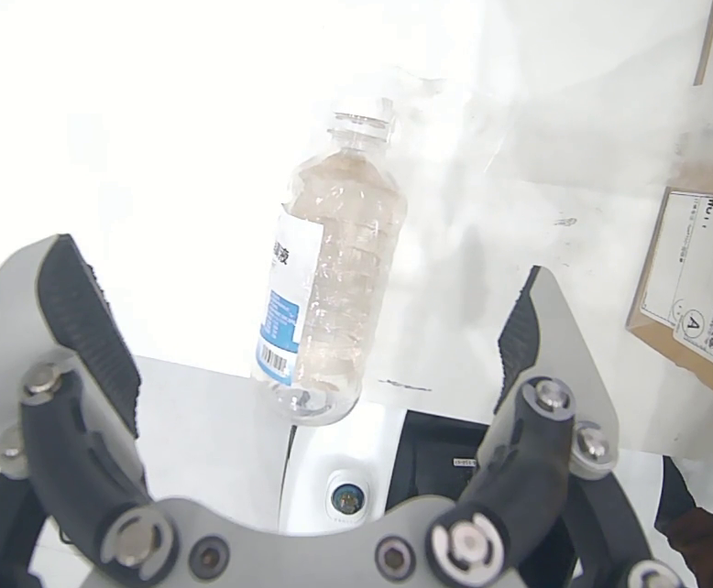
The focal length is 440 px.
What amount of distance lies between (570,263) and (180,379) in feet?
2.983

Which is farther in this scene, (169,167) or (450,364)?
(450,364)

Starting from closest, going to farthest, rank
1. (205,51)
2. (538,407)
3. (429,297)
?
(538,407) → (205,51) → (429,297)

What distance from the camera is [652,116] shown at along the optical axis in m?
0.256

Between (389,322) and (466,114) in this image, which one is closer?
(466,114)

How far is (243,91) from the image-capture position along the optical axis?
0.243 m

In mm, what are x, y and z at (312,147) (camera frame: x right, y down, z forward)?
(-26, -88, 257)

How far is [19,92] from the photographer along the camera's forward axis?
23.8 centimetres

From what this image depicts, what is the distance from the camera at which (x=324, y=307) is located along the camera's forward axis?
0.204m

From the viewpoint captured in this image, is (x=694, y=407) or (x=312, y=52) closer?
(x=312, y=52)

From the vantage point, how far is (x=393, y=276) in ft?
0.933

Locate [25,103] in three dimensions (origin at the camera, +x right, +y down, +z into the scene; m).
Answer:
(-0.209, -0.119, 0.241)

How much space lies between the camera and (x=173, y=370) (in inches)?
38.67

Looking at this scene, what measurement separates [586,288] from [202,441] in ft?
3.174

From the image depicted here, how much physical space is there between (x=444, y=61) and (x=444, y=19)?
22 mm

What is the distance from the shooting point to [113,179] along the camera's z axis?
259mm

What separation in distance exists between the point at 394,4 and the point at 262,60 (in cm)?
8.1

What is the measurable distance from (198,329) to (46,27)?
0.700 feet

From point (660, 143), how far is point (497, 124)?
0.097 m

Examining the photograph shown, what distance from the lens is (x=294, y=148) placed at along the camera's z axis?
0.256m

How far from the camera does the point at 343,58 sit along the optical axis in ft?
0.785

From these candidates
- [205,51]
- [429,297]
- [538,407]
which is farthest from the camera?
[429,297]

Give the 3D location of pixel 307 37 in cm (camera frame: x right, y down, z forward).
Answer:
(-2.7, -14.7, 23.5)
